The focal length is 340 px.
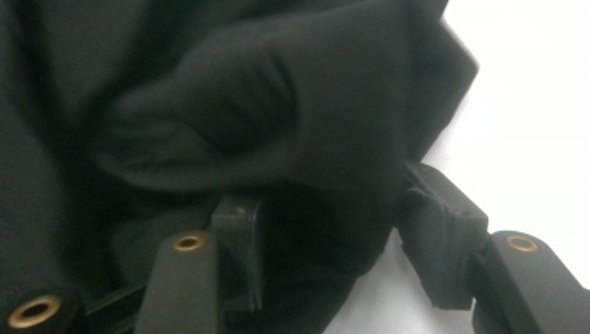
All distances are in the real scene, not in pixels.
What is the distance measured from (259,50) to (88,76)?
0.12 m

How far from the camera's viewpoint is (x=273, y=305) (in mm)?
101

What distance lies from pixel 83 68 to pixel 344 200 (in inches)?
5.82

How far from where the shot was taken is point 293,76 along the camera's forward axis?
8.1 cm

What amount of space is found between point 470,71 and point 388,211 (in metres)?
0.05

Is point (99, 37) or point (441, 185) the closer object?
point (441, 185)

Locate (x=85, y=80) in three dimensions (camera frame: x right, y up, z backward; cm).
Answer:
(-9.9, 4.1, -16.1)

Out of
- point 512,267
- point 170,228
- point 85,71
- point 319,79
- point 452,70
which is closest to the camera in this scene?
point 512,267

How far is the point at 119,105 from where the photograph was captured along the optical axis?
15.8cm

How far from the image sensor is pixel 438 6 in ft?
0.34

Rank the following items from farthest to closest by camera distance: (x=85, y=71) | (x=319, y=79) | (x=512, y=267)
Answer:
(x=85, y=71) → (x=319, y=79) → (x=512, y=267)

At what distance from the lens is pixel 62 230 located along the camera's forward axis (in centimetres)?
14.8

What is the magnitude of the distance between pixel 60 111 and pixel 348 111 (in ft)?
0.51

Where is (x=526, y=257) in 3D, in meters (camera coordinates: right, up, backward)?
(0.044, -0.017, -0.061)

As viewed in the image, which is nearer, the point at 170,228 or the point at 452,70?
the point at 452,70

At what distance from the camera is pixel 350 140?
0.278ft

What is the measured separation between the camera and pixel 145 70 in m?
0.16

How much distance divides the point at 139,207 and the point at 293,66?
4.01 inches

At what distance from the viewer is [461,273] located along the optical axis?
0.235ft

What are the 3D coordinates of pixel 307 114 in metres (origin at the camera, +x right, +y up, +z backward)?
(0.003, 0.013, -0.082)

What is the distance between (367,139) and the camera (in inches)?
3.36

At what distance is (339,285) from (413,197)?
0.116 feet

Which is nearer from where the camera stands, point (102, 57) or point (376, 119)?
point (376, 119)
